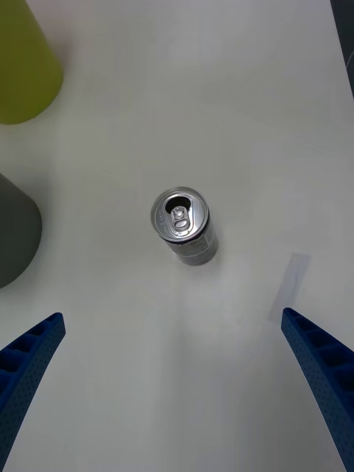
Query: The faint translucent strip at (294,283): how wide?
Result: 1.9 centimetres
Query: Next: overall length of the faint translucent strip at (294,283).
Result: 8.1 centimetres
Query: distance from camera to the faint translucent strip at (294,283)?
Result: 31.6 centimetres
